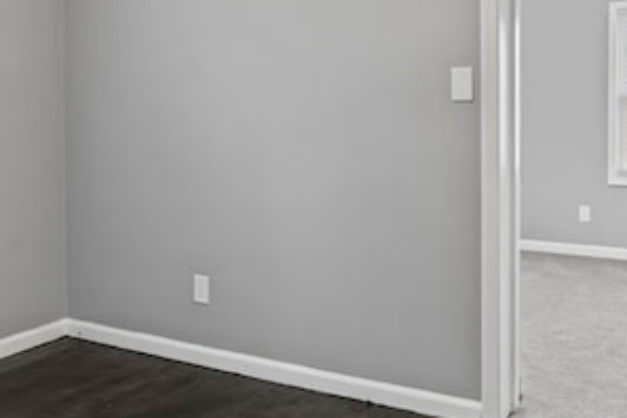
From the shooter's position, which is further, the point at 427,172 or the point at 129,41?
the point at 129,41

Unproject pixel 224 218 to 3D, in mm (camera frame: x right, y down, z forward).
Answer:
(-404, 38, 3500)

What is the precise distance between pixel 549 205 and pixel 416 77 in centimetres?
398

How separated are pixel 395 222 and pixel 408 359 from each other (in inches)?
20.9

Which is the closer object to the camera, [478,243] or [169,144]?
[478,243]

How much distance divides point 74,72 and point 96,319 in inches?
49.6

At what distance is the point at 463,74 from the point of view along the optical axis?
9.32 feet

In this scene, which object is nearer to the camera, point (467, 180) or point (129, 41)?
point (467, 180)

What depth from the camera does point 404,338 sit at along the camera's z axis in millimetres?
3109

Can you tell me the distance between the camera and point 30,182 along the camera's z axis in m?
3.75

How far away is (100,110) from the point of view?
378cm

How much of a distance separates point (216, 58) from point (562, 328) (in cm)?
237

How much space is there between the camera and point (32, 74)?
3695mm

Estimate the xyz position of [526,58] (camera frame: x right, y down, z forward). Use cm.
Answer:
(178, -128, 650)

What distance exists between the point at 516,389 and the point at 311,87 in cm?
144

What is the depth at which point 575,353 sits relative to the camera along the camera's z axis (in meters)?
3.86

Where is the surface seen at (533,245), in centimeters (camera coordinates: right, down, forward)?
(182, 29, 665)

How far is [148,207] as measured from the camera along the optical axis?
12.2ft

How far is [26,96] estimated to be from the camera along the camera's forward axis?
367 centimetres

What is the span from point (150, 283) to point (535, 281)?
2865 millimetres

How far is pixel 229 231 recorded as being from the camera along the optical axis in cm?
350
